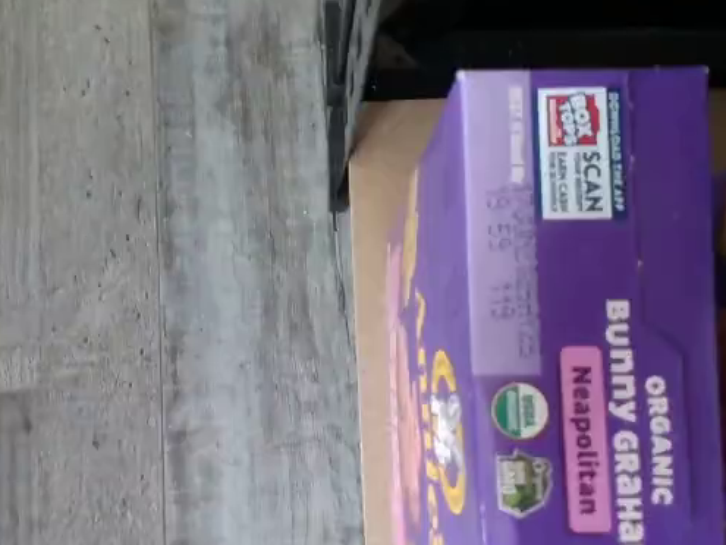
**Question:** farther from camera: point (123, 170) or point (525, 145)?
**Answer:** point (123, 170)

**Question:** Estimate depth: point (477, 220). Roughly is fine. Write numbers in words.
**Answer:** sixteen centimetres

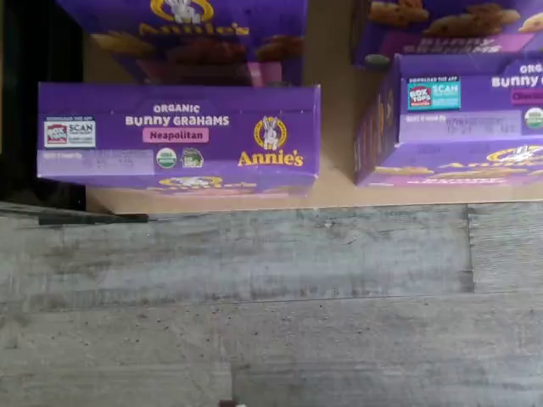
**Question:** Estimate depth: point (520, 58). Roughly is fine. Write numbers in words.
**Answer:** twenty-four centimetres

